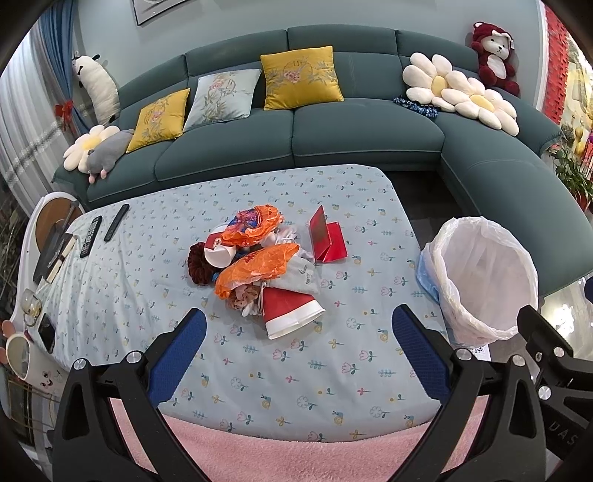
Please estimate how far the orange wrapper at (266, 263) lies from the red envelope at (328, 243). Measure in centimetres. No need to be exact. about 11 centimetres
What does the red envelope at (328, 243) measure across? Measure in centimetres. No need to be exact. about 6 centimetres
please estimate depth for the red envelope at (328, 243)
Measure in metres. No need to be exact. about 0.35 metres
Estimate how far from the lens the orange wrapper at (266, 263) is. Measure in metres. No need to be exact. about 0.30 metres
